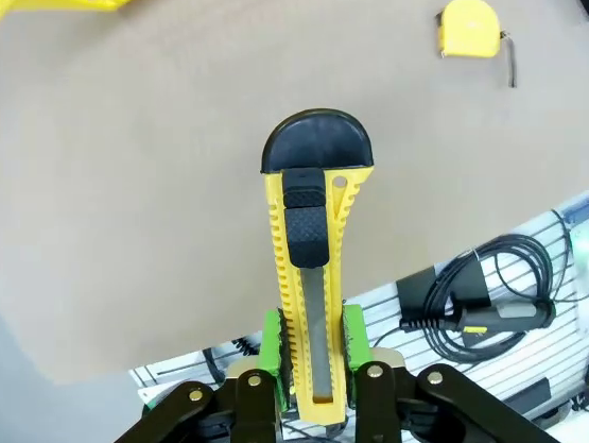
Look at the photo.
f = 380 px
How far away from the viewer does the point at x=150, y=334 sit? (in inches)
17.7 in, roughly.
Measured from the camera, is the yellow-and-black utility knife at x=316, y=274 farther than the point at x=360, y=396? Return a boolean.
True
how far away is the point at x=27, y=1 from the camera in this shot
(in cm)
Somewhere near 19.6 cm.
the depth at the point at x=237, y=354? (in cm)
60.3 cm from the camera.
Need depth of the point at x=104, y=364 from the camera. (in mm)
Close to 476 mm.
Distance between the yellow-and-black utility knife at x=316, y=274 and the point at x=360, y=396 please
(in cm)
Approximately 4.7 cm.
